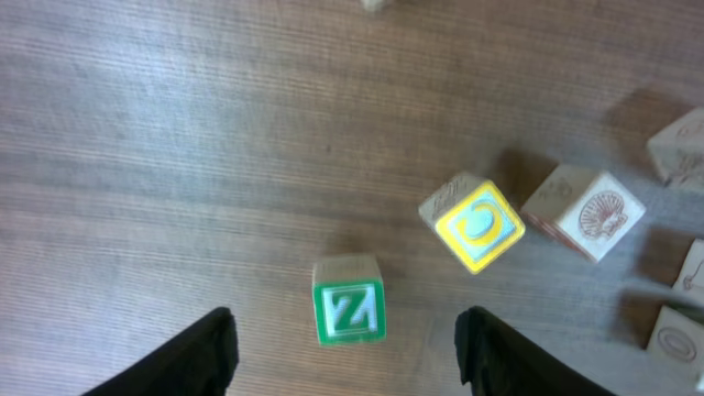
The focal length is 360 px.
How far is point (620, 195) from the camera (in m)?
0.151
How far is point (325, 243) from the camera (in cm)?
18.0
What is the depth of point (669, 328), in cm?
18.9
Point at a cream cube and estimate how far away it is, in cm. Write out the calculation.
Position in the image: (675, 146)
Endpoints: (675, 121), (675, 187)
Size in the image = 187 − 121 = 66 px
True size ≈ 3.2 cm
Depth = focal length × true size / size in the image = 360 × 3.2 / 66 = 17.5 cm
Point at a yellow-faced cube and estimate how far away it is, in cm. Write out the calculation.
Position in the image: (473, 219)
Endpoints: (444, 184), (501, 253)
Size in the image = √((501 − 444)² + (253 − 184)²) = 89 px
True size ≈ 4.0 cm
Depth = focal length × true size / size in the image = 360 × 4.0 / 89 = 16.2 cm
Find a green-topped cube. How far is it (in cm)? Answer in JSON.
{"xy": [348, 285], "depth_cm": 15.1}
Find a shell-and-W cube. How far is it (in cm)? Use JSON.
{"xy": [583, 208], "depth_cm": 15.1}
